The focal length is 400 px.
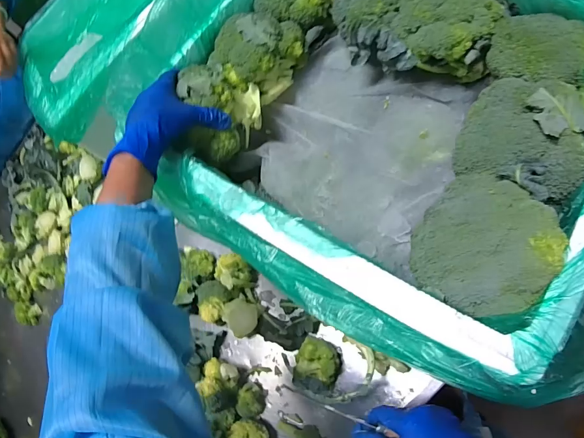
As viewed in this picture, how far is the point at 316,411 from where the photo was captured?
54.8 cm

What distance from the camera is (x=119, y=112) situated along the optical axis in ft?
1.512

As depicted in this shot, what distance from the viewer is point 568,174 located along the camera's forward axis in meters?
0.273

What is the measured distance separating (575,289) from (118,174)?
39.7 centimetres

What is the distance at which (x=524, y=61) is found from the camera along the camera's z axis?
319 millimetres

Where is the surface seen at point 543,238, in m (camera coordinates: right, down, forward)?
(0.180, 0.015, 0.247)

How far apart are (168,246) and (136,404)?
14.4 centimetres

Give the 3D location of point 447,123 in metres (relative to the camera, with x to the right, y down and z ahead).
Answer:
(0.185, -0.115, 0.445)

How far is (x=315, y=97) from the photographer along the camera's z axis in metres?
0.525

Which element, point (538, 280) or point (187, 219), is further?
point (187, 219)

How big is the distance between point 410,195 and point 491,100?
14.5 centimetres

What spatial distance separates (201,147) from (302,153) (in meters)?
0.133

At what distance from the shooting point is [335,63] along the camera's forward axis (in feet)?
1.748

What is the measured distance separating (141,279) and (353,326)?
6.88 inches

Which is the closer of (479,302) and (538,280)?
(538,280)

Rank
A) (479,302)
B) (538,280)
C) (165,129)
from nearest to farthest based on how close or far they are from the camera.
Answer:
(538,280) → (479,302) → (165,129)

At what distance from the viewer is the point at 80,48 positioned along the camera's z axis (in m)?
0.654

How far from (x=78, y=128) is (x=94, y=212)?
1.258 feet

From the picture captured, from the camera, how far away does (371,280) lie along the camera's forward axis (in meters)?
0.311

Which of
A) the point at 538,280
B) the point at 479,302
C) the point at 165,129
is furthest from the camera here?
the point at 165,129

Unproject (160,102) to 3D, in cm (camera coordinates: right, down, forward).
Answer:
(-14.2, -12.1, 39.6)

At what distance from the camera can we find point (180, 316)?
13.01 inches
